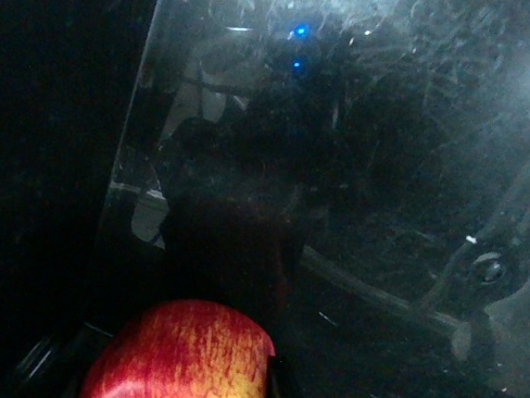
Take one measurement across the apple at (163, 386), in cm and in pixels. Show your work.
True span ≈ 5.7 cm
Edges: (83, 386), (268, 386)
Apparent span = 268 - 83 = 185 px
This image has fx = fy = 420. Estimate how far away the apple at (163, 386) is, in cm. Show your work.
Depth = focal length · true span / apparent span = 420 · 5.7 / 185 = 12.9 cm
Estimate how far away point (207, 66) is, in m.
0.147
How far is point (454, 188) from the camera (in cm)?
14.8
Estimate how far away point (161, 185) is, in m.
0.171
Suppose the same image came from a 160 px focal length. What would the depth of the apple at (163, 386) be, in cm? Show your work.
Depth = focal length · true span / apparent span = 160 · 5.7 / 185 = 4.9 cm
